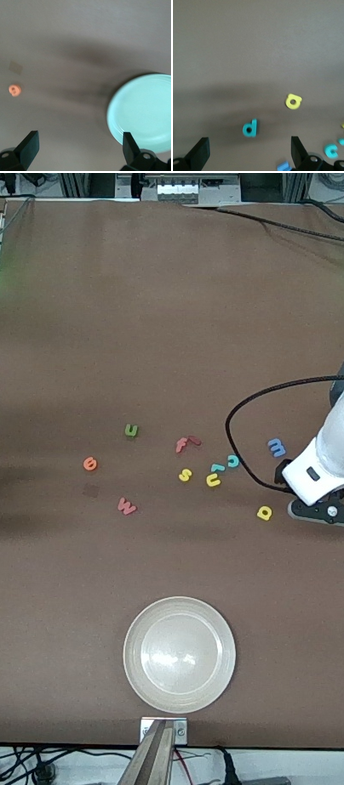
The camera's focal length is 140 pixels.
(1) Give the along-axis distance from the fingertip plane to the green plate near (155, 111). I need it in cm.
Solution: 15.8 centimeters
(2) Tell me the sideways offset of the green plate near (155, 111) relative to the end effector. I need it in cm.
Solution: right 15.8 centimeters
